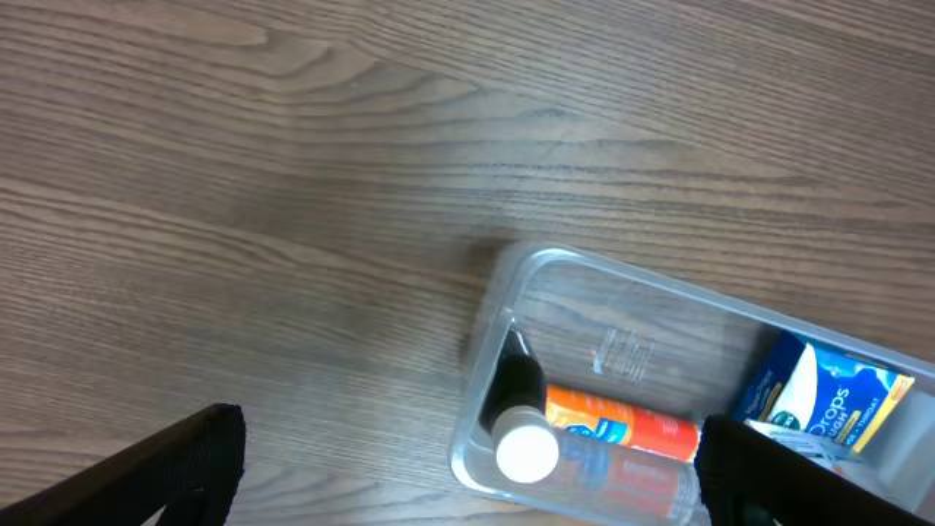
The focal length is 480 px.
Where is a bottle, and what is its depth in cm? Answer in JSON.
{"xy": [514, 422], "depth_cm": 22.3}
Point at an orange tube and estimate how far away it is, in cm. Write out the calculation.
Pixel: (589, 415)
Edge pixels: (615, 442), (626, 404)
Span in the image = √((626 - 615)² + (442 - 404)²) = 40 px
Actual span ≈ 2.7 cm
Depth = focal length × actual span / span in the image = 480 × 2.7 / 40 = 32.4 cm
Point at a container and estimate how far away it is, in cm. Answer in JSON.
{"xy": [645, 341], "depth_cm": 34.1}
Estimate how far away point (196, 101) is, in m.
0.285
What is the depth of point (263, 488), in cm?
33.8
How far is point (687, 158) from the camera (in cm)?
31.8
